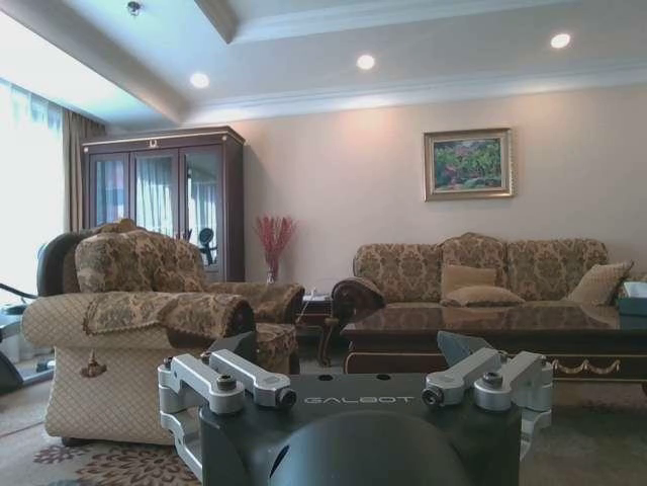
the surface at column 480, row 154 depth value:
145.3in
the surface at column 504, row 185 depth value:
143.6in
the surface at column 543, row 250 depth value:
129.3in
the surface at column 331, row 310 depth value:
118.7in
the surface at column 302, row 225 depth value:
156.1in
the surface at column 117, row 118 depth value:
161.4in
